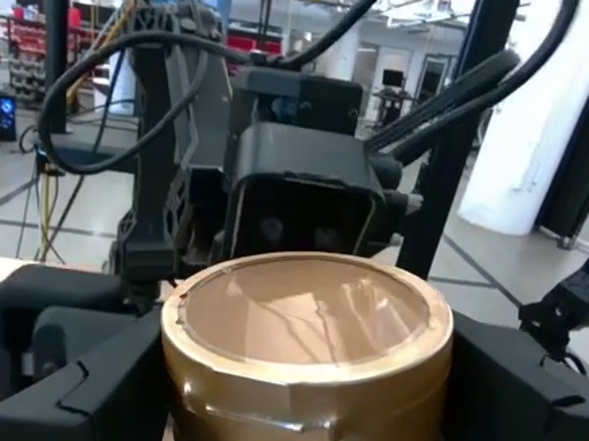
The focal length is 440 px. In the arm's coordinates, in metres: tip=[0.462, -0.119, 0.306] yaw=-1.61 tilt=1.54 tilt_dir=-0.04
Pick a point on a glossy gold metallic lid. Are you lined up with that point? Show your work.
Glossy gold metallic lid: pixel (307, 323)
Spot straight below the gripper: (294, 321)
Offset right in the image ≈ -0.001 m
Offset up in the image ≈ -0.020 m
Image right, in the arm's axes = (cos(yaw), sin(yaw)) = (cos(-1.61), sin(-1.61)) = (-0.039, -0.999)
Image up, in the arm's axes = (-sin(yaw), cos(yaw)) = (0.999, -0.039)
Move = offset right × image right + offset up × image up = -0.001 × (-0.039, -0.999) + (-0.020) × (0.999, -0.039) = (-0.020, 0.002) m
Target = tip + move = (0.462, -0.119) + (-0.020, 0.002) = (0.442, -0.117) m
Length of the move = √((-0.020)² + 0.002²) = 0.02010 m
Lined up (within 0.02 m)? 0.02010 ≥ 0.02, so no
